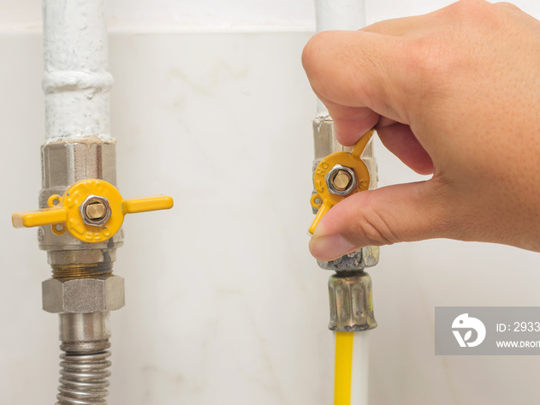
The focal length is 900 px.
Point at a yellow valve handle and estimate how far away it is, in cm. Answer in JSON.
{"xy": [88, 210], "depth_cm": 36.1}
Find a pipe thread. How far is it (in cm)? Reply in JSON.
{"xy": [81, 270], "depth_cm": 37.7}
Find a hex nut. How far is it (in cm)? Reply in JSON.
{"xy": [83, 294], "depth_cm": 37.7}
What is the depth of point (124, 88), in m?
0.439
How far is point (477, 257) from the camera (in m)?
0.451
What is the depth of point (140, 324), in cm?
43.4
